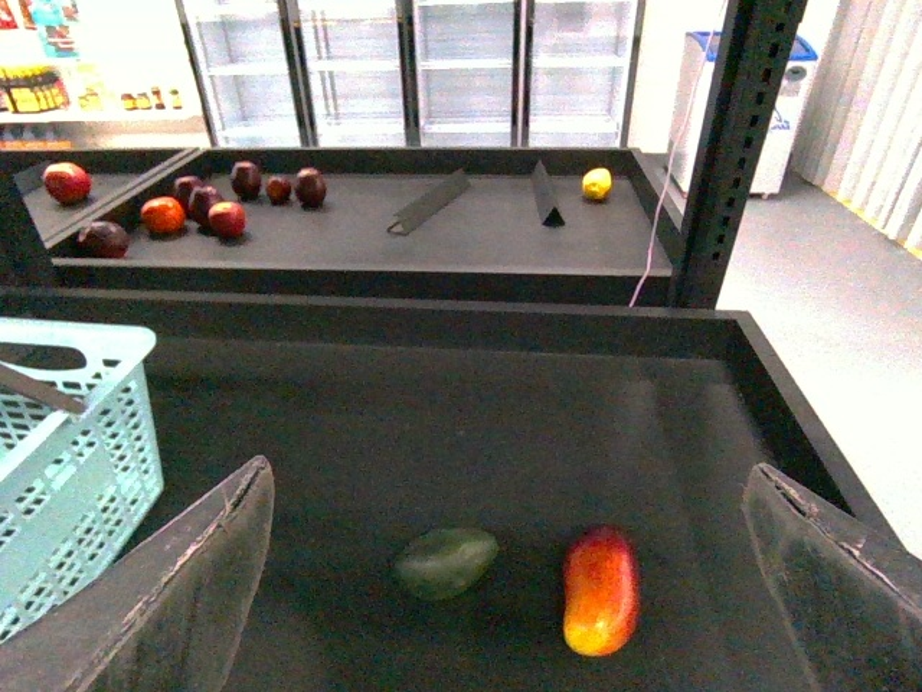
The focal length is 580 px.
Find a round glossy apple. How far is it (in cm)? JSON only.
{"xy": [68, 183], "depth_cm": 138.2}
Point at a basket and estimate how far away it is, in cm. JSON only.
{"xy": [81, 476], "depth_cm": 48.0}
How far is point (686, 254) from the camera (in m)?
0.807
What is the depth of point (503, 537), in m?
0.559
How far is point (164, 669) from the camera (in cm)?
6.9
